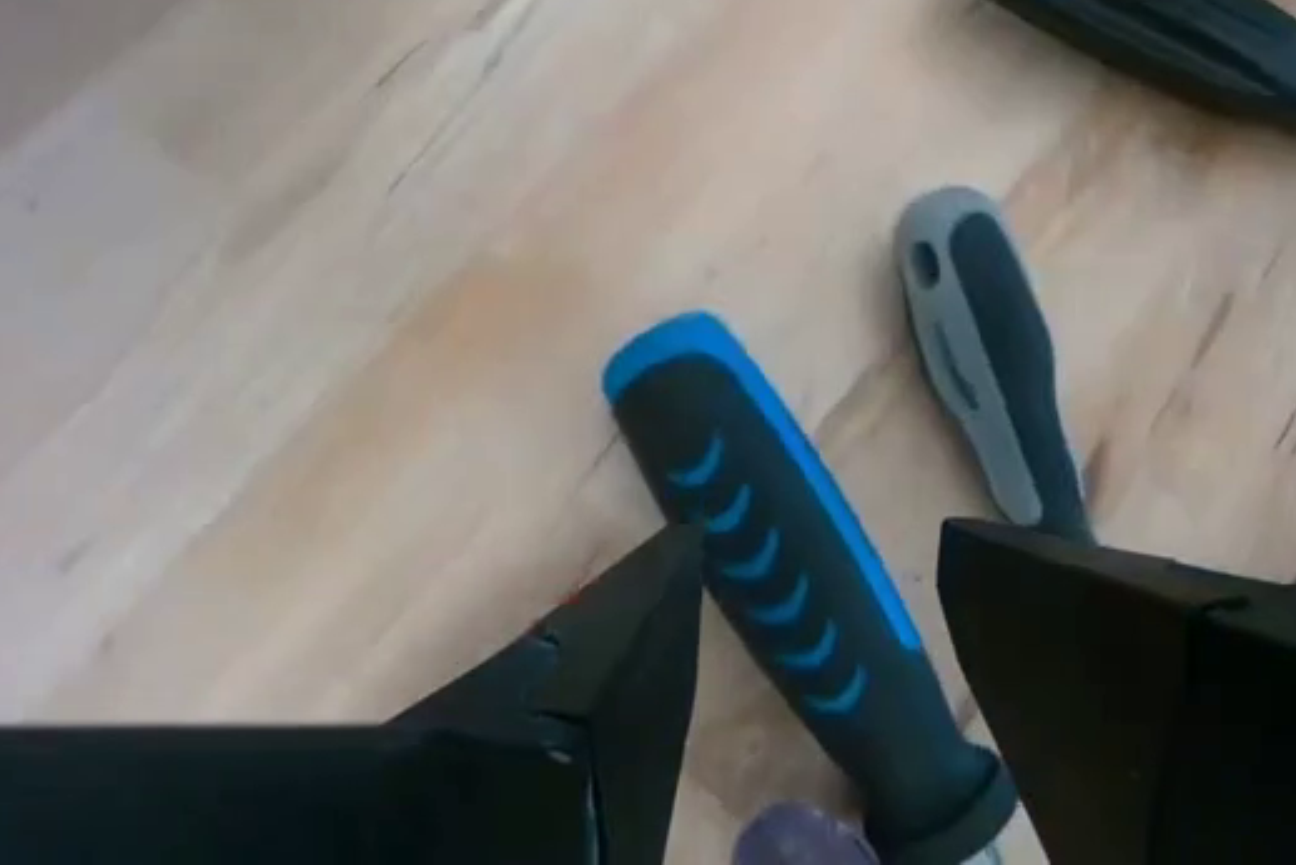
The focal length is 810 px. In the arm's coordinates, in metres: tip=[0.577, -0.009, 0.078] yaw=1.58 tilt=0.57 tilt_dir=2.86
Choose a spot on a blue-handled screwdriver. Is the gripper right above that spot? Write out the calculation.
Blue-handled screwdriver: at (778, 565)
Going straight down, the gripper lands at: (758, 567)
Gap right in the picture ≈ 0.003 m
Gap up in the picture ≈ 0.001 m
Picture right, in the arm's axes = (cos(yaw), sin(yaw)) = (cos(1.58), sin(1.58)) = (-0.009, 1.000)
Picture up, in the arm's axes = (-sin(yaw), cos(yaw)) = (-1.000, -0.009)
Move = gap right * picture right + gap up * picture up = 0.003 * (-0.009, 1.000) + 0.001 * (-1.000, -0.009) = (-0.001, 0.003) m
Target = tip + move = (0.577, -0.009) + (-0.001, 0.003) = (0.576, -0.006) m
Length of the move = sqrt((-0.001)^2 + 0.003^2) = 0.003 m
Lined up (within 0.02 m)? 0.003 < 0.02, so yes
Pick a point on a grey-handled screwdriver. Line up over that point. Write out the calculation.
Grey-handled screwdriver: at (991, 377)
Going straight down, the gripper lands at: (758, 567)
Gap right in the picture ≈ 0.053 m
Gap up in the picture ≈ 0.042 m
Picture right, in the arm's axes = (cos(yaw), sin(yaw)) = (cos(1.58), sin(1.58)) = (-0.009, 1.000)
Picture up, in the arm's axes = (-sin(yaw), cos(yaw)) = (-1.000, -0.009)
Move = gap right * picture right + gap up * picture up = 0.053 * (-0.009, 1.000) + 0.042 * (-1.000, -0.009) = (-0.042, 0.053) m
Target = tip + move = (0.577, -0.009) + (-0.042, 0.053) = (0.535, 0.044) m
Length of the move = sqrt((-0.042)^2 + 0.053^2) = 0.068 m
Lined up before the move (within 0.02 m)? 0.068 >= 0.02, so no
